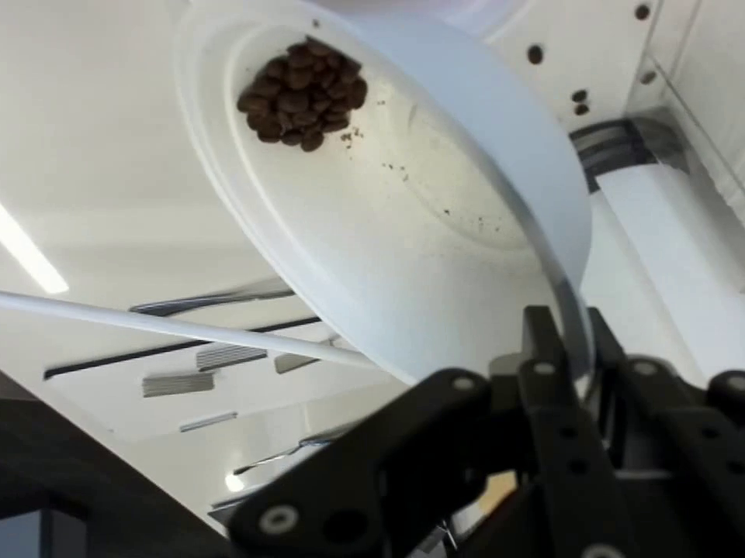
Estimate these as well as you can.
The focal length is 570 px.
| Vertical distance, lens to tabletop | 255 mm |
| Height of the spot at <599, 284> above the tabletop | 101 mm |
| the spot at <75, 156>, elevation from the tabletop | 0 mm |
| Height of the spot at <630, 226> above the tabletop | 83 mm |
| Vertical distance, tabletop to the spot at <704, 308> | 154 mm |
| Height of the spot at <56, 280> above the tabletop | 0 mm |
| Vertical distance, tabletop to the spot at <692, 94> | 29 mm |
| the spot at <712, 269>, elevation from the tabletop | 131 mm |
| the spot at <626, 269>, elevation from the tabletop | 106 mm |
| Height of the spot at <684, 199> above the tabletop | 75 mm |
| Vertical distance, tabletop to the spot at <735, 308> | 160 mm |
